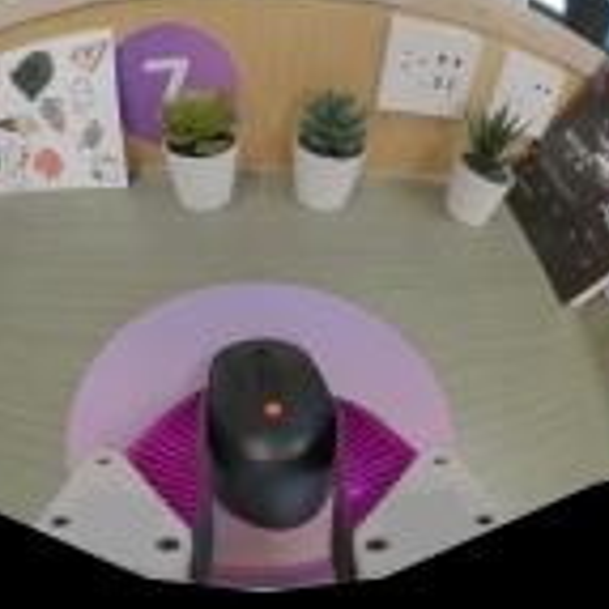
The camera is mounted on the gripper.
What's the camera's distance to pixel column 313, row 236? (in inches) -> About 11.8 inches from the camera.
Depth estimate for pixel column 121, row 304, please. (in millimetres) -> 240 millimetres or so.
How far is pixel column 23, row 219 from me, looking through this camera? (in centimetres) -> Looks like 27.1 centimetres.
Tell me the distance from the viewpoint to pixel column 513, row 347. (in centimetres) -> 25.9 centimetres, roughly.
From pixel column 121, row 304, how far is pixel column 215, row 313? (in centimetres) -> It comes to 6.9 centimetres.
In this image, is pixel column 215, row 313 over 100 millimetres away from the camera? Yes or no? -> Yes
